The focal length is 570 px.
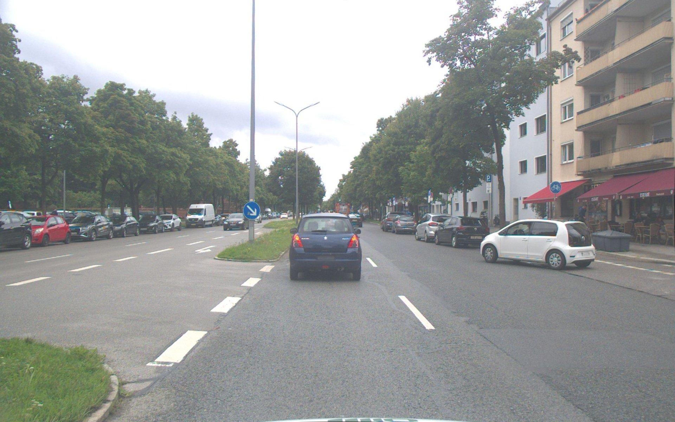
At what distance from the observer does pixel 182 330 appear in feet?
24.0

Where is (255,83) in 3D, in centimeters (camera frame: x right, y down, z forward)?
(-302, -407, 1963)

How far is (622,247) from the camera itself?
22.4 meters

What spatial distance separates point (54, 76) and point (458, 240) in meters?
25.4

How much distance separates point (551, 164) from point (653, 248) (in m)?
18.7

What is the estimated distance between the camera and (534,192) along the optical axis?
44.3 meters

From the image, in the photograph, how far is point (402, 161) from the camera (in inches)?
2055

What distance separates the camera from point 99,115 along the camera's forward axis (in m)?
41.3

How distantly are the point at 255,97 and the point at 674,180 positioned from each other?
18029 mm

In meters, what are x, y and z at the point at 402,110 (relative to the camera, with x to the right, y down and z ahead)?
(5.55, -8.68, 53.49)

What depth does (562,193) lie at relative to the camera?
35.1 m

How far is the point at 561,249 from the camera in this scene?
16750 millimetres

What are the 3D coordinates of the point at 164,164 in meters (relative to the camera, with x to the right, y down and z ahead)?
(-15.36, -3.54, 48.86)

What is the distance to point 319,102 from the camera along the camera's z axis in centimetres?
4931

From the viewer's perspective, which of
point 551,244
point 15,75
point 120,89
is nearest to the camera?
point 551,244

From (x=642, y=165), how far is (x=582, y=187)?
7415 mm

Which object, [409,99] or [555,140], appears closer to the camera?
[555,140]

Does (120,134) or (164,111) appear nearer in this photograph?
(120,134)

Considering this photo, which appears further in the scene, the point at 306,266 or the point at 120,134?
the point at 120,134

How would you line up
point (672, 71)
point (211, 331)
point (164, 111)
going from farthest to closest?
point (164, 111) → point (672, 71) → point (211, 331)

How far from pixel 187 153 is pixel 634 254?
41182mm

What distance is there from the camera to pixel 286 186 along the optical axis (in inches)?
2739

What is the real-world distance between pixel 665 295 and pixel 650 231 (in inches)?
628
